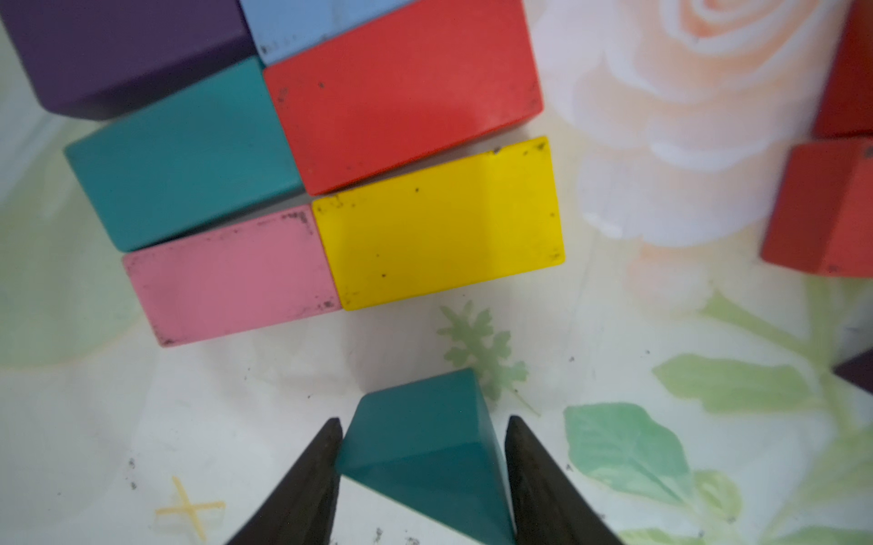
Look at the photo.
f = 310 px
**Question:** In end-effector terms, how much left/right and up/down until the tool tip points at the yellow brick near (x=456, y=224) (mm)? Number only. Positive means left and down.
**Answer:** (-7, -62)

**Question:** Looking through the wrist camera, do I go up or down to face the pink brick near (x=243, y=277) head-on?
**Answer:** up

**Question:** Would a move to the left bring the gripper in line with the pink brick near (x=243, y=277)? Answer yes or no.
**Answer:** yes

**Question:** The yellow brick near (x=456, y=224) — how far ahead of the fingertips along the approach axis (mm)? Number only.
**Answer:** 11

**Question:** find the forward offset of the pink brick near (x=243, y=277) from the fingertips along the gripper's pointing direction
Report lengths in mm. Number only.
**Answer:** 12

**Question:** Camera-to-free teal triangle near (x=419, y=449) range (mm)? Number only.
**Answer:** 75

